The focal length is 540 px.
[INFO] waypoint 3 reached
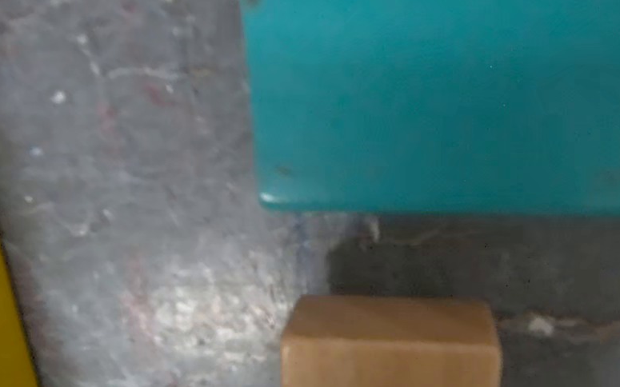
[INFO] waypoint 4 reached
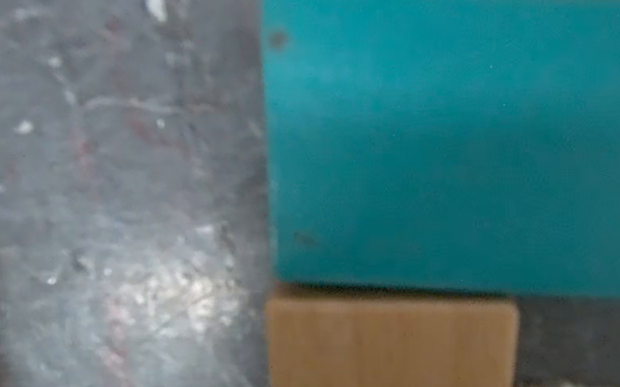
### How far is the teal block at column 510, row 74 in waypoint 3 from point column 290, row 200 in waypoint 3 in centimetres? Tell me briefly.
Somewhere around 3.1 centimetres.

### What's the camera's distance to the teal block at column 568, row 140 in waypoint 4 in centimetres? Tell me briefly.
5.0 centimetres or so.

